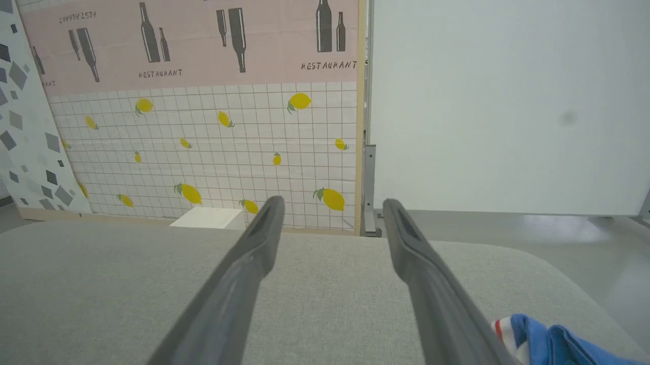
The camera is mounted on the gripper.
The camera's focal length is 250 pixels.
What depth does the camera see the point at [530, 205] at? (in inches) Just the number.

40.1

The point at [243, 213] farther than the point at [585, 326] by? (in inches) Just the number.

30.1

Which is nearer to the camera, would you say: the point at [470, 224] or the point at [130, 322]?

point at [130, 322]

